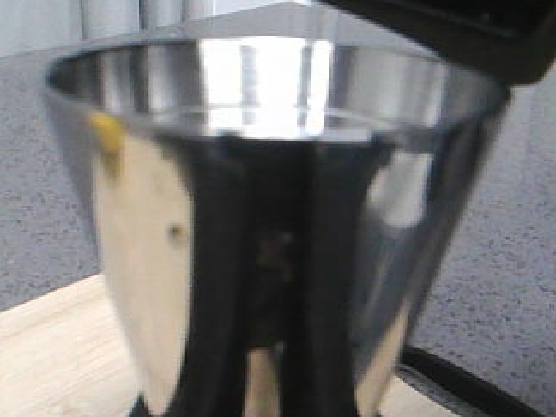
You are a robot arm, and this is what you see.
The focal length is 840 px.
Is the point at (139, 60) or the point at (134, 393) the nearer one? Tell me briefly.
The point at (139, 60).
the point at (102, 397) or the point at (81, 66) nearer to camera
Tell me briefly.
Looks like the point at (81, 66).
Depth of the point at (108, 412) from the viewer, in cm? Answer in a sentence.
It's 26.5 centimetres away.
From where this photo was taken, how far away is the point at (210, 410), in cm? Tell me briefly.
7.9 centimetres or so.
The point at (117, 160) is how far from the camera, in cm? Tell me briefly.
Roughly 6.7 centimetres.
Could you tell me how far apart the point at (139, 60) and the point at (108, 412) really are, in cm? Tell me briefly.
Somewhere around 18.5 centimetres.
